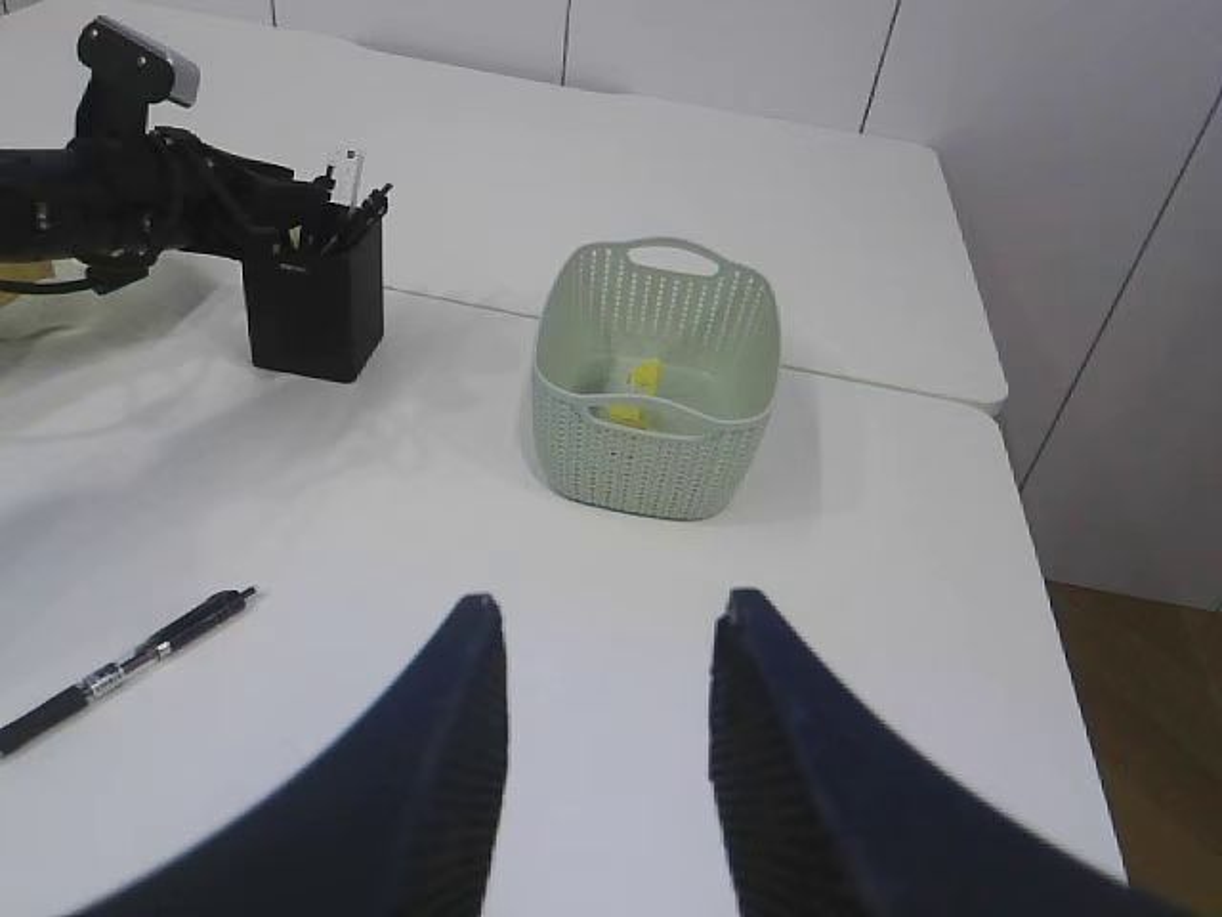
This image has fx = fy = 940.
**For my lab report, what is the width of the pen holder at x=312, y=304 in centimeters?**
9.3cm.

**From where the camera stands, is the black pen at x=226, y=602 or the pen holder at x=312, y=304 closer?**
The black pen.

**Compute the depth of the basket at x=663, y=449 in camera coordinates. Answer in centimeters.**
55.1cm.

